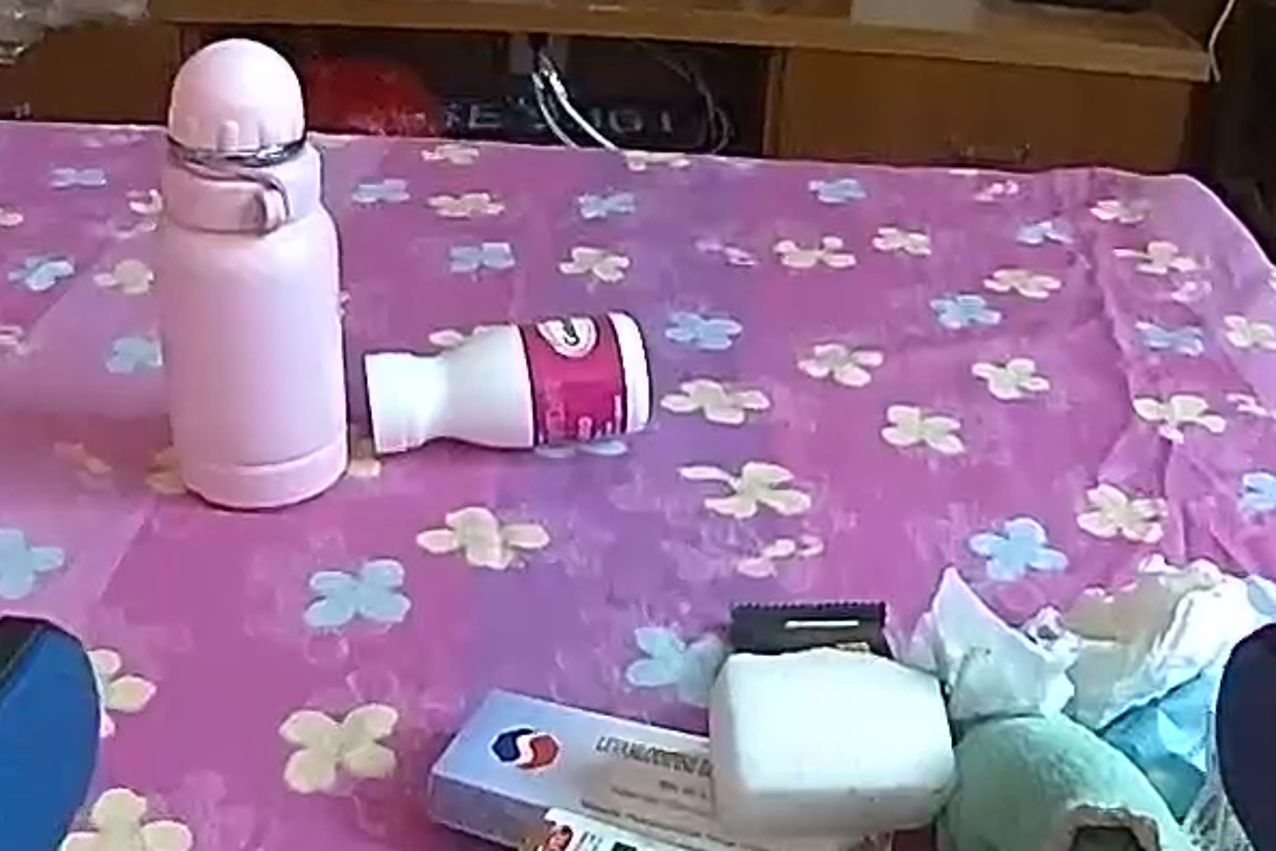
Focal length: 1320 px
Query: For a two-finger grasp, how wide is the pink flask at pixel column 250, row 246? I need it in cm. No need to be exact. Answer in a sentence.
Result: Edge to edge, the pink flask at pixel column 250, row 246 spans 6 cm.
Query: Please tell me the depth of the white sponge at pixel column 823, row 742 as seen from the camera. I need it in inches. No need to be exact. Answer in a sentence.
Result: Along the camera's viewing axis, the white sponge at pixel column 823, row 742 is 12 in out.
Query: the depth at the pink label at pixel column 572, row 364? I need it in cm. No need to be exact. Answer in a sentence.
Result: The pink label at pixel column 572, row 364 sits 51 cm from the camera.
